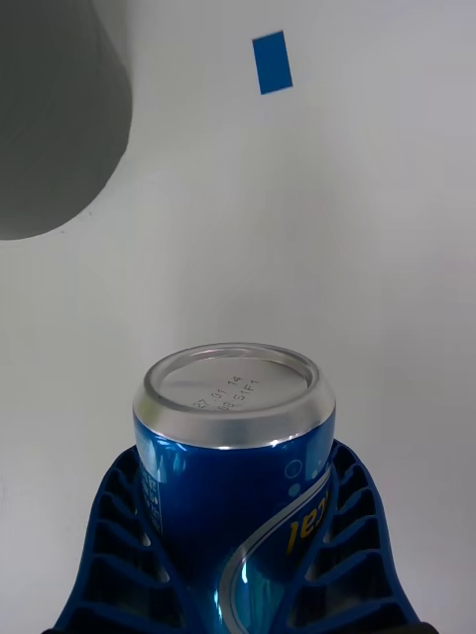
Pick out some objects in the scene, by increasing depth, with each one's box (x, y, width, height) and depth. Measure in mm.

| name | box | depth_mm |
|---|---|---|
| gray cylinder | [0, 0, 132, 240] | 184 |
| blue rectangular card | [253, 31, 40, 63] | 228 |

